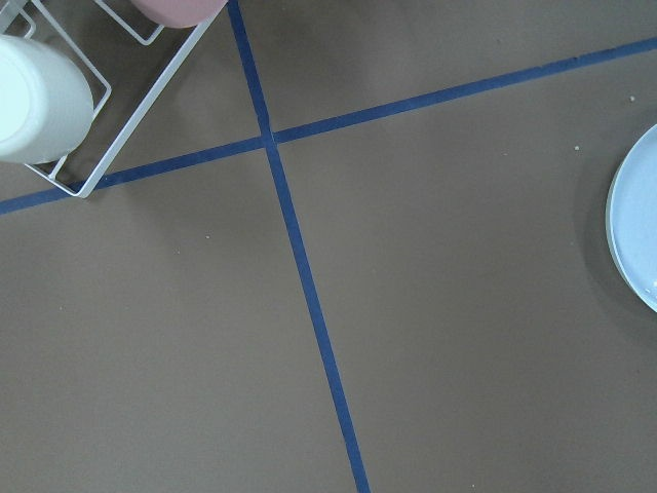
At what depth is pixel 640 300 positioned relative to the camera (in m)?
0.401

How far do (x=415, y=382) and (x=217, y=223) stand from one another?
0.205m

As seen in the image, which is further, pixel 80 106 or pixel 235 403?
pixel 235 403

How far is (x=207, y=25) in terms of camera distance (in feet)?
1.241

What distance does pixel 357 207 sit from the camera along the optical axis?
0.387m

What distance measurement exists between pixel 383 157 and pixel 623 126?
20.7cm

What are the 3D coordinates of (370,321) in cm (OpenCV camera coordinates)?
(3.3, 5.9, 38.7)

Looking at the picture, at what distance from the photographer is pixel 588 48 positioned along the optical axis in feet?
1.311

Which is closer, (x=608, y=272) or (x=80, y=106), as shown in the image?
(x=80, y=106)

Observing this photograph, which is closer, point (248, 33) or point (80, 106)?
point (80, 106)

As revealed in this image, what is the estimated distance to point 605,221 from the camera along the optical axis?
0.400 m

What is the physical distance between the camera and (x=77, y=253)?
1.222 ft

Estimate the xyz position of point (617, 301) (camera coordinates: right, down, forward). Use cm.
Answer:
(24.2, 4.4, 40.0)

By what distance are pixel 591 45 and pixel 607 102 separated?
0.161ft

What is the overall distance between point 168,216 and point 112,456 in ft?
0.635

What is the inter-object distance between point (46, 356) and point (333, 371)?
0.224 meters

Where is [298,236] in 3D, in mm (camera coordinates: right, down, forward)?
(-25, -10, 384)

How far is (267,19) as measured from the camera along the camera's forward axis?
0.383 meters

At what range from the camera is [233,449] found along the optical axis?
0.380 meters

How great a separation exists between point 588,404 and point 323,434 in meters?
0.222

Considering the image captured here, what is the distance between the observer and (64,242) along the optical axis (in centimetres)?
37.2
